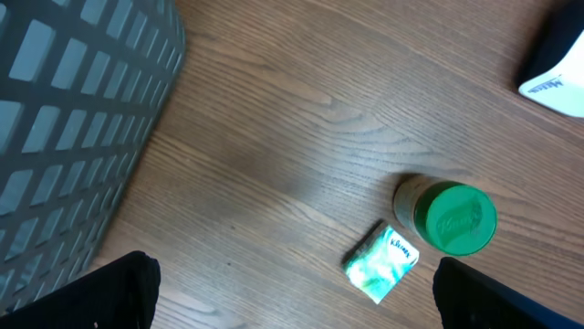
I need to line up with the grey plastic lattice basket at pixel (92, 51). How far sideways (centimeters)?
Left: 10.9 centimetres.

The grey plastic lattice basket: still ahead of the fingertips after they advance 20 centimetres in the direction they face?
No.

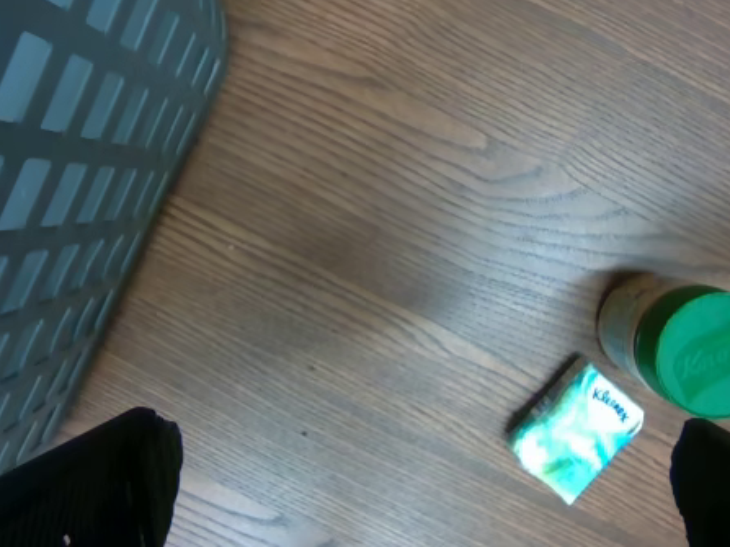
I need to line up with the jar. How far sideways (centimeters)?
Right: 13.4 centimetres.

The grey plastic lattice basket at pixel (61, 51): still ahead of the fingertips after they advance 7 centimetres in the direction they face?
Yes.

